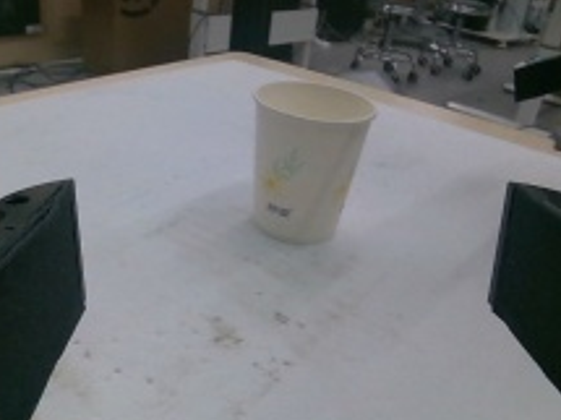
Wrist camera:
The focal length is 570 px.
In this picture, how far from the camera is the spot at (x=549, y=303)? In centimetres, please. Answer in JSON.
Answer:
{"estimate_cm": 9.1}
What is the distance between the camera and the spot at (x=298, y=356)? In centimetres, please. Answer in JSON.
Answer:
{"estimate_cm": 25.5}
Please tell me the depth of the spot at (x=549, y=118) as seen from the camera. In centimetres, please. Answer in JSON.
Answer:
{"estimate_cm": 295.6}
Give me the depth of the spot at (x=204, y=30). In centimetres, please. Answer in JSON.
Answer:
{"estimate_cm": 229.0}
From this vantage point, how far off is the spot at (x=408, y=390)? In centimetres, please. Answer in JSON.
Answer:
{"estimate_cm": 24.7}
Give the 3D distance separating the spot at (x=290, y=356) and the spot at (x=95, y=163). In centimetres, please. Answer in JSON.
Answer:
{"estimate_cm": 22.3}
